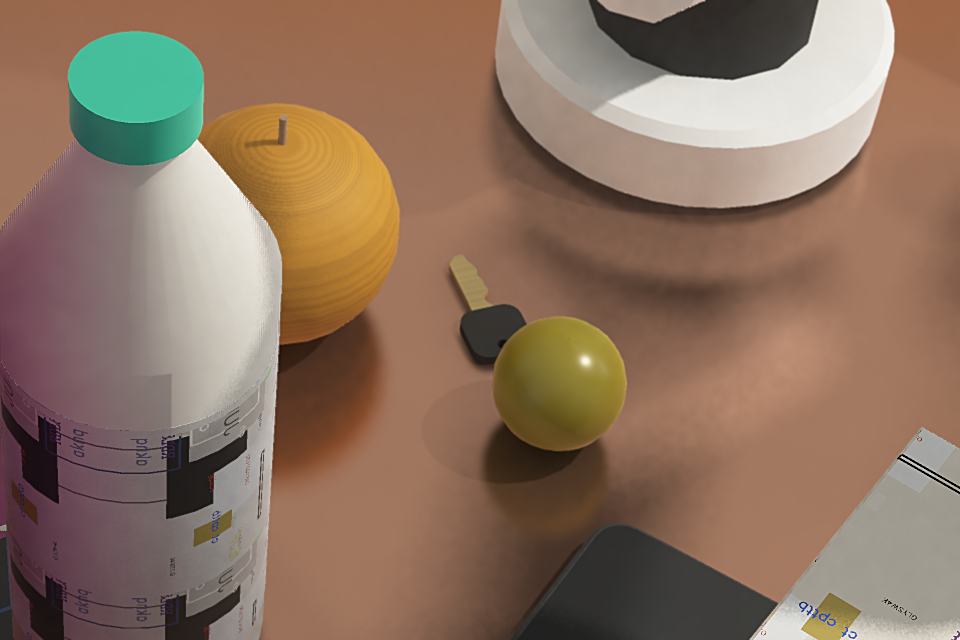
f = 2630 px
What's the camera's distance to the spot at [558, 374]? Roughly is fine.
30 inches

Compute the depth of the bottle at [137, 368] in camera coordinates. Roughly is fine.
24 inches

At what distance from the camera does the ball at [559, 383] appear? Roughly is fine.
30 inches

What is the depth value of the key at [482, 315]? Roughly is fine.
32 inches

